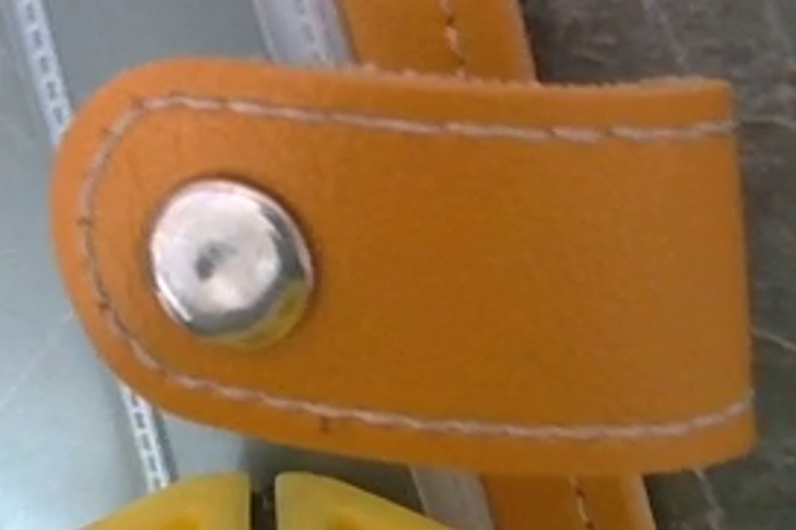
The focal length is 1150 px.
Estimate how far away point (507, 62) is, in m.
0.070
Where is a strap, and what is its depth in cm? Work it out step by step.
Pixel: (528, 247)
Endpoints: (60, 254), (744, 281)
Apparent size = sqrt((744 - 60)**2 + (281 - 254)**2) = 685 px
True size ~ 3.9 cm
Distance from the camera = focal length * true size / apparent size = 1150 * 3.9 / 685 = 6.5 cm
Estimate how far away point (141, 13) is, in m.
0.077
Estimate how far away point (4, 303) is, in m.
0.088
